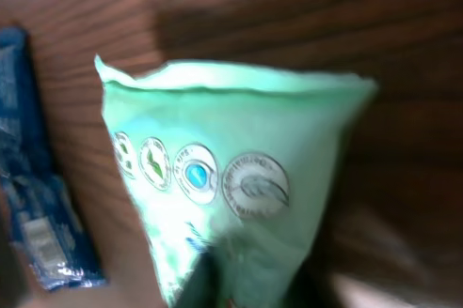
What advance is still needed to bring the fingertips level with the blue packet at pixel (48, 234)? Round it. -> 9 cm.
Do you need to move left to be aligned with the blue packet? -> Yes.
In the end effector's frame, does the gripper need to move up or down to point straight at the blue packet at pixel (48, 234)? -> Down.
